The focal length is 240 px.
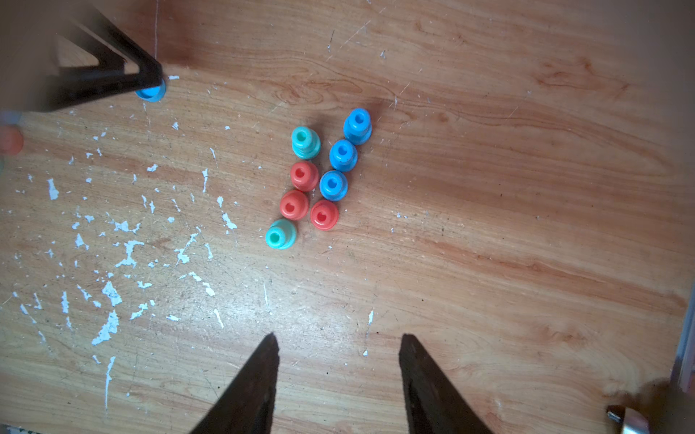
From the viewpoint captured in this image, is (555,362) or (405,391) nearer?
(405,391)

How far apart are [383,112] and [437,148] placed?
2.38 inches

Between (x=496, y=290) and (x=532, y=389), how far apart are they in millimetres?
98

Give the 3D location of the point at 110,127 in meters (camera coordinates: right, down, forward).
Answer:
(-0.224, -0.076, 0.236)

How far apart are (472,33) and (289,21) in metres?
0.173

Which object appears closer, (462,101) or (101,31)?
(101,31)

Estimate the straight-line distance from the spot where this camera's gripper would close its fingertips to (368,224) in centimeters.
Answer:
14.8

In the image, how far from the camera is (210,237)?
0.238 m

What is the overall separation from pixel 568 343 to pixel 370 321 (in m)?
0.193

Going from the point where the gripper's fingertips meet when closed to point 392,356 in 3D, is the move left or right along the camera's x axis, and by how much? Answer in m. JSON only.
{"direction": "right", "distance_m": 0.050}

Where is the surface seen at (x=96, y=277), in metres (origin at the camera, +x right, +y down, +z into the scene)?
(-0.241, 0.061, 0.240)

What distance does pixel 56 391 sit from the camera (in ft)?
0.800

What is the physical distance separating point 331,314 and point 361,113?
0.174 m

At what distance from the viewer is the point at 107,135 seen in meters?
0.237

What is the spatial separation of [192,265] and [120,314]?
0.283 feet

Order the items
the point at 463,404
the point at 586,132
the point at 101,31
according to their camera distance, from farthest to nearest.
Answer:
the point at 586,132, the point at 101,31, the point at 463,404

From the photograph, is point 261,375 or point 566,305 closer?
point 261,375

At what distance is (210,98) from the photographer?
0.234 meters

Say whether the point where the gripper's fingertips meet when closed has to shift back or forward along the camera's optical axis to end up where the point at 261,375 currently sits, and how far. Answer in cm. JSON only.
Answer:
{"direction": "back", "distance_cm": 1.8}

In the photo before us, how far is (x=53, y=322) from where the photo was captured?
0.794 ft

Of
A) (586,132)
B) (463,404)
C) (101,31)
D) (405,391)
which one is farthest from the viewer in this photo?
(586,132)

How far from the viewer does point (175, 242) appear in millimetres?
238

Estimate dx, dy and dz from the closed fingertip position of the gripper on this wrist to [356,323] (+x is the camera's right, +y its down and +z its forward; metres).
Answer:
(0.015, 0.051, 0.143)

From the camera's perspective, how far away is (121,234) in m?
0.239

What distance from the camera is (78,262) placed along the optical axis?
0.240m

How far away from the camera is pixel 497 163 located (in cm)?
23.2

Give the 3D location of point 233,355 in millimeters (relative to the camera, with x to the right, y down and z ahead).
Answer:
(-105, 132, 240)
